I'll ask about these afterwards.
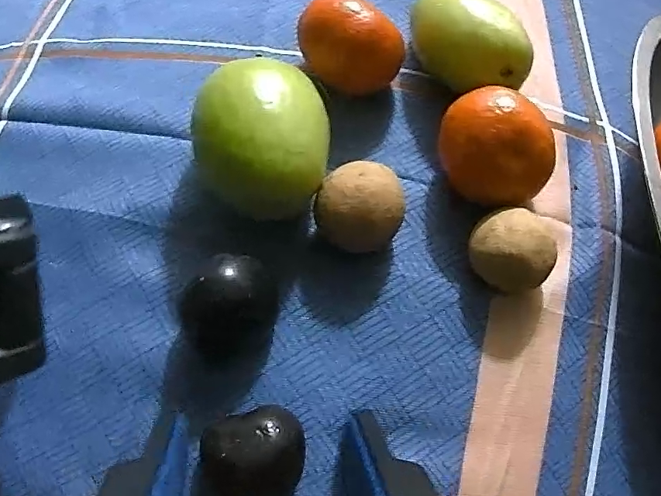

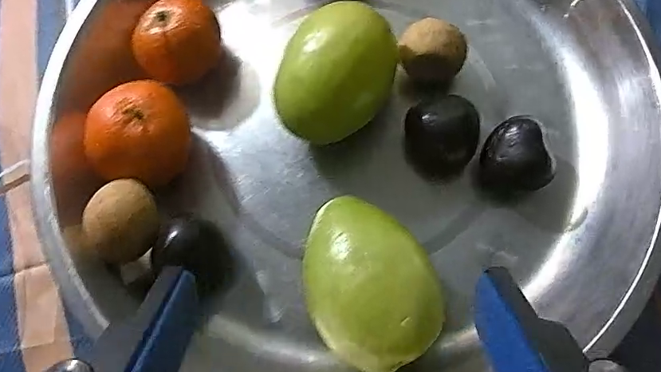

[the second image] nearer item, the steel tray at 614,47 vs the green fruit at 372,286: The green fruit.
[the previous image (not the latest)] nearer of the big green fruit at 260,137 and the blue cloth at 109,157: The big green fruit.
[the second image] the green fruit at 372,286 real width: 38mm.
